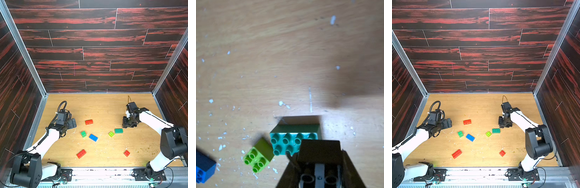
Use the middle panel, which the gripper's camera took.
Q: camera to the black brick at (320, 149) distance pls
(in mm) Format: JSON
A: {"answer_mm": 82}
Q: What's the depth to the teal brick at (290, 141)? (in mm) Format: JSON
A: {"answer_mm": 150}
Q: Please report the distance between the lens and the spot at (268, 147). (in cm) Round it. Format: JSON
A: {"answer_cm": 19}
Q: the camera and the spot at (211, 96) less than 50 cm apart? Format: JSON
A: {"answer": true}
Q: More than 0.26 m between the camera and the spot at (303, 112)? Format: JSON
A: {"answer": false}
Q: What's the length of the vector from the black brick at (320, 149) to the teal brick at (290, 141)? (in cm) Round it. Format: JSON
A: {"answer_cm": 7}
